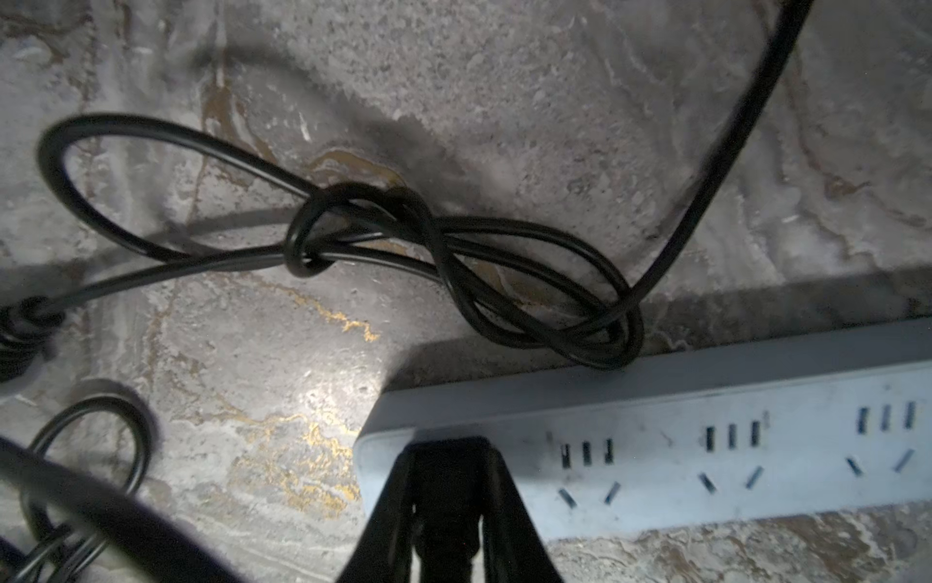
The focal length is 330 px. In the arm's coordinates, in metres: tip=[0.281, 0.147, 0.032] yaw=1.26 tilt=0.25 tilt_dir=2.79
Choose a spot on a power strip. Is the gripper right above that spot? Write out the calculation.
Power strip: pixel (774, 428)
Going straight down, the gripper lands at: (453, 471)
Error right in the picture ≈ 0.087 m
Error up in the picture ≈ 0.017 m
Picture right, in the arm's axes = (cos(yaw), sin(yaw)) = (cos(1.26), sin(1.26)) = (0.306, 0.952)
Picture up, in the arm's axes = (-sin(yaw), cos(yaw)) = (-0.952, 0.306)
Move = error right × picture right + error up × picture up = 0.087 × (0.306, 0.952) + 0.017 × (-0.952, 0.306) = (0.010, 0.088) m
Target = tip + move = (0.281, 0.147) + (0.010, 0.088) = (0.291, 0.235) m
Length of the move = √(0.010² + 0.088²) = 0.089 m
Lined up (within 0.02 m)? 0.089 ≥ 0.02, so no
